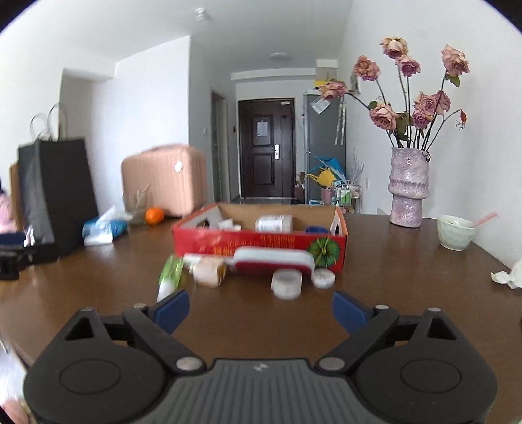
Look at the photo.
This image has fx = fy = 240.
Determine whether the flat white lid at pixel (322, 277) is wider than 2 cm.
Yes.
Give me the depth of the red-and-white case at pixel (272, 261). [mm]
362 mm.
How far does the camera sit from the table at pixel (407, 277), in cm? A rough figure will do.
Estimated at 36 cm.
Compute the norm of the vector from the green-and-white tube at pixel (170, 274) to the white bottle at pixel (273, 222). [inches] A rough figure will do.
Close to 11 in.
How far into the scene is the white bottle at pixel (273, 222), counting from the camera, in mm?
Depth: 557 mm.
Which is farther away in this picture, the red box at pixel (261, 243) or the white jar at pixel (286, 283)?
I think the red box.
